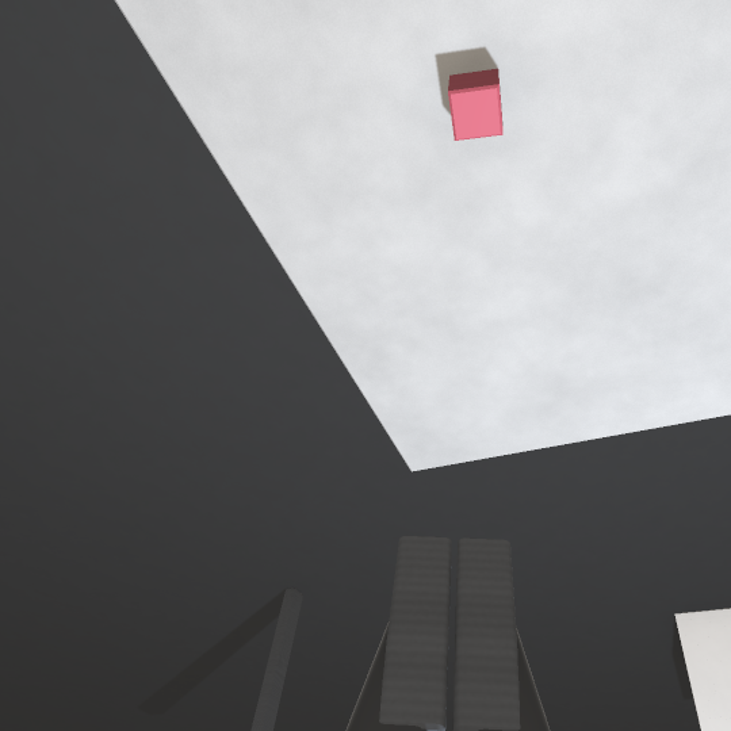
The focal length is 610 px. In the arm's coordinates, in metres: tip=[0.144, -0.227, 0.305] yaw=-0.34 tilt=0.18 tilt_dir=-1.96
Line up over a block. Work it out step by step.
Block: pixel (475, 104)
Where the gripper would land: (473, 59)
Offset right in the picture ≈ 0.002 m
Offset up in the picture ≈ -0.013 m
Picture right, in the arm's axes = (cos(yaw), sin(yaw)) = (cos(-0.34), sin(-0.34)) = (0.943, -0.333)
Picture up, in the arm's axes = (-sin(yaw), cos(yaw)) = (0.333, 0.943)
Move = offset right × picture right + offset up × picture up = 0.002 × (0.943, -0.333) + (-0.013) × (0.333, 0.943) = (-0.002, -0.013) m
Target = tip + move = (0.144, -0.227) + (-0.002, -0.013) = (0.142, -0.240) m
Length of the move = √((-0.002)² + (-0.013)²) = 0.013 m
Lined up to begin with (within 0.02 m)? 0.013 < 0.02, so yes
